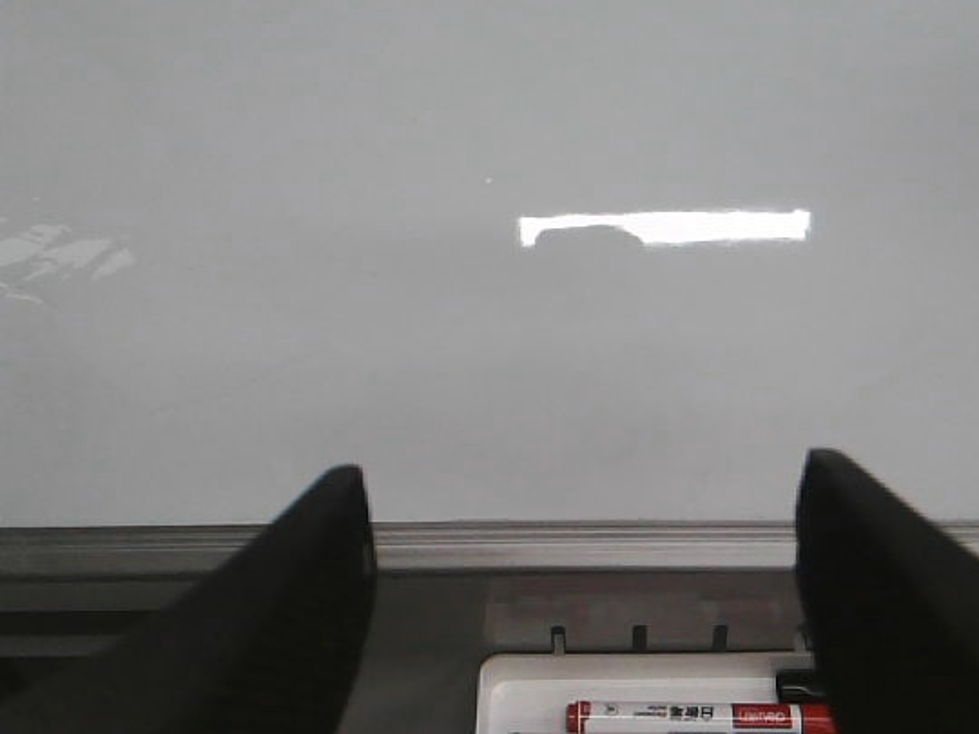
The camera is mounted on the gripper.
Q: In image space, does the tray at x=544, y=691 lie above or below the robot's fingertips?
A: The tray at x=544, y=691 appears below the robot's fingertips in the photo.
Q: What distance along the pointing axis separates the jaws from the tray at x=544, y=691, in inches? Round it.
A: 9 in from the fingertips.
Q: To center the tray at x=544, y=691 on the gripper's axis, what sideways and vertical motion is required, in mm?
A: It's 18 mm to the left and 271 mm down.
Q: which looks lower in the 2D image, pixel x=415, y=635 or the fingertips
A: Pixel x=415, y=635 is lower in the 2D image.
